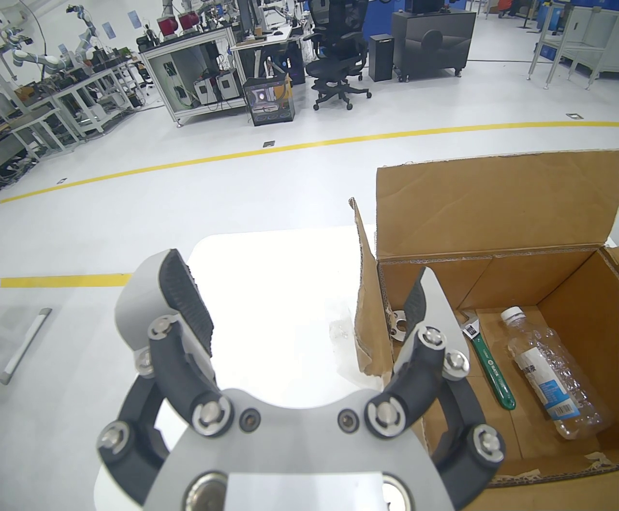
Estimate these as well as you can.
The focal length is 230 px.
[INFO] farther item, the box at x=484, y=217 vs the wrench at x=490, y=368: the wrench
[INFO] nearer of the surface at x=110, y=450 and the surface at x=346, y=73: the surface at x=110, y=450
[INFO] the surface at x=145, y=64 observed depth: 2.47 metres
